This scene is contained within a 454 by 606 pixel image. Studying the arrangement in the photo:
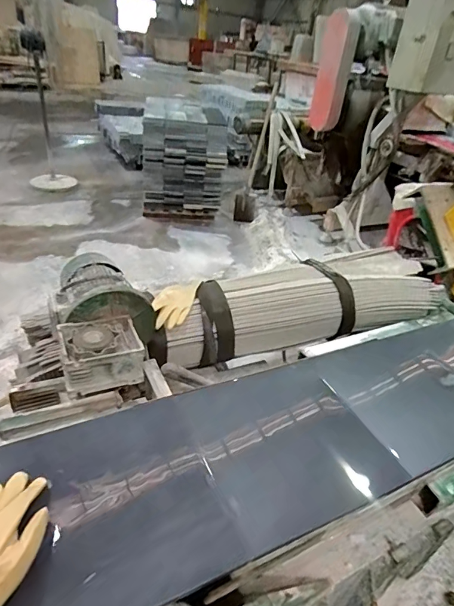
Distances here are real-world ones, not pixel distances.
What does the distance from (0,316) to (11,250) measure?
2.119 feet

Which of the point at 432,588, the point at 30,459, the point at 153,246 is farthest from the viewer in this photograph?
the point at 153,246

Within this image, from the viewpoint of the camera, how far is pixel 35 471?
1.985ft

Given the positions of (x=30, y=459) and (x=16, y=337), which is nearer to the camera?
(x=30, y=459)

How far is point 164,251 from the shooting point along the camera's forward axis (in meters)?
2.753

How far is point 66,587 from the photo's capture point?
50.3 centimetres

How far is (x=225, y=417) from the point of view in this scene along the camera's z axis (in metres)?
0.737

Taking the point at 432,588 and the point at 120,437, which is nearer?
the point at 120,437

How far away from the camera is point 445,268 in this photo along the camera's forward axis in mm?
1350

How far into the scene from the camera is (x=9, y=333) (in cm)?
191.1

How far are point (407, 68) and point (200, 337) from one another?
2.122 m

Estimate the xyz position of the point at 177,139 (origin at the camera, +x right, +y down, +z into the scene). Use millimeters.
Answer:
(-336, -1115, 2746)

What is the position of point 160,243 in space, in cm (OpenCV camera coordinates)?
(-46.5, -41.9, 283.8)

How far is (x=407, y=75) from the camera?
228.0 cm

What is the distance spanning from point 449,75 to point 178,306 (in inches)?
86.89

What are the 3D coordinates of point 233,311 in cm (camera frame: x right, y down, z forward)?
(1.8, 2.3, 113.0)

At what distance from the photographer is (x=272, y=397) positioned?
2.586ft

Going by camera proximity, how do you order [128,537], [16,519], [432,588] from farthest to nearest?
[432,588] → [128,537] → [16,519]

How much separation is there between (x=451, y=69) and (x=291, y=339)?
6.626 ft

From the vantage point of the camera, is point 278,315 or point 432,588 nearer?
point 432,588

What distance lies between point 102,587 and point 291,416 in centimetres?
40.9

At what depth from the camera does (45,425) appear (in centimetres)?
72.9

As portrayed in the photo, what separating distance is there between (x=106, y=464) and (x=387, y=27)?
2.743m
